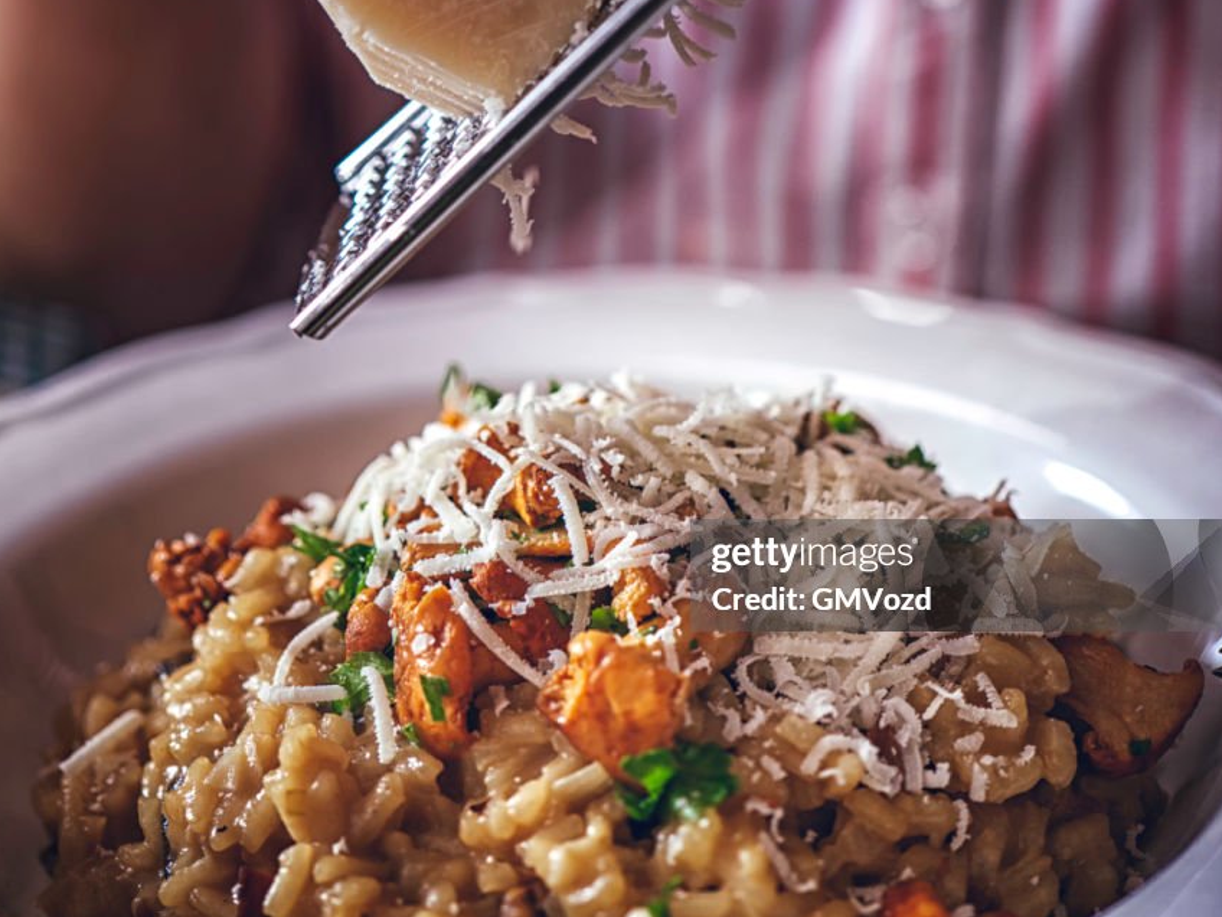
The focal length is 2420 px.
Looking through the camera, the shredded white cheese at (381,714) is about 31.1 cm away.
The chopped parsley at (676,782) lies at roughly 29.8 cm from the camera.
